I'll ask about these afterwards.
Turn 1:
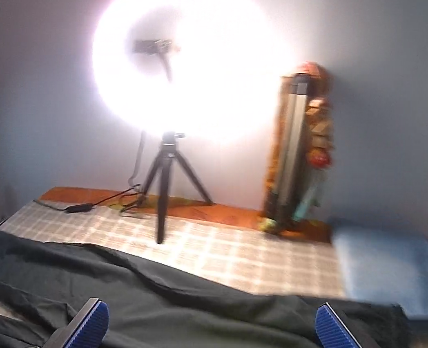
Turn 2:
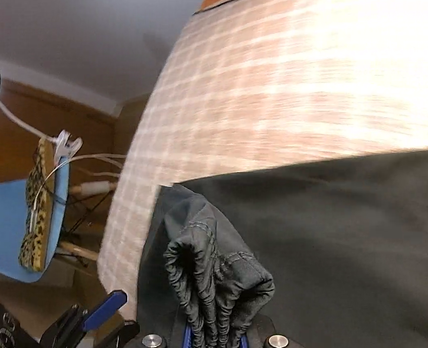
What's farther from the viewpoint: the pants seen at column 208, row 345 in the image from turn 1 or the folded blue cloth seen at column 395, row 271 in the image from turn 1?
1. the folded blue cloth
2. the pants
1
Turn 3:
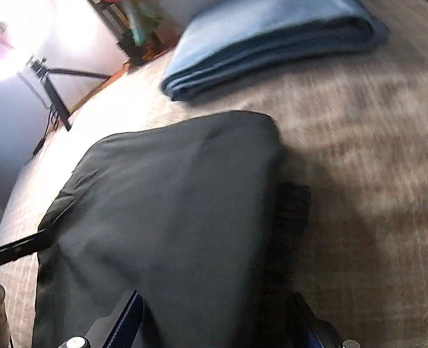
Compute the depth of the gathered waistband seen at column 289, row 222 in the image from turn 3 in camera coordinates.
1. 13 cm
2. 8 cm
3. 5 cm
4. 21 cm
1
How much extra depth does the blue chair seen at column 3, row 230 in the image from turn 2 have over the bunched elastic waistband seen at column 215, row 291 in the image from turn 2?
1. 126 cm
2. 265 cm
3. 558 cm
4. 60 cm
4
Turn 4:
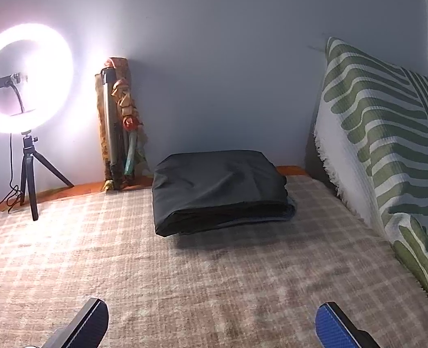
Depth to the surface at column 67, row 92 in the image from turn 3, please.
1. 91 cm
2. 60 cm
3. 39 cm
2
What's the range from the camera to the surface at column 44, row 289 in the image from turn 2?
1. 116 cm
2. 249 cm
1
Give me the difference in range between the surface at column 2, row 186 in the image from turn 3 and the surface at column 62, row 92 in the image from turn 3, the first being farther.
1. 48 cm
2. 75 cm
1
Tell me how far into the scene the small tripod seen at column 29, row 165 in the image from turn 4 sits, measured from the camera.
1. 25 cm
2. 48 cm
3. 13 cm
2
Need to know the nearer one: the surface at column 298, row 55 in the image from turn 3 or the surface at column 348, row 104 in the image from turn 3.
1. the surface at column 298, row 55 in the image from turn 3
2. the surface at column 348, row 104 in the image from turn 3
2
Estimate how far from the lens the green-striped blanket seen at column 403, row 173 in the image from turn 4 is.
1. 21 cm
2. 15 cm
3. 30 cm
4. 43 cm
4
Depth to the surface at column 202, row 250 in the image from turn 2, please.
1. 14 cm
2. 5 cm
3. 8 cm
3
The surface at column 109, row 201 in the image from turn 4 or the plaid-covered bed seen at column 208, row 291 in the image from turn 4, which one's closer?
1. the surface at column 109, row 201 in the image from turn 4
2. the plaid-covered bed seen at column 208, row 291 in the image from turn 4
2
